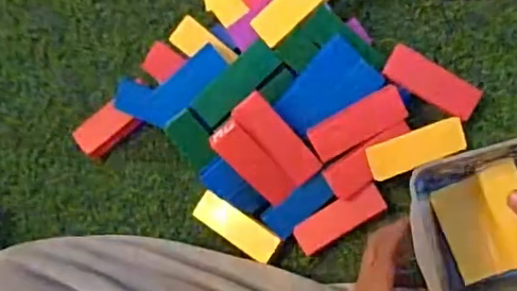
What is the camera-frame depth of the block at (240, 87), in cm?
53.3
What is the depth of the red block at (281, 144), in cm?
52.5
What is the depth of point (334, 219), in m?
0.543
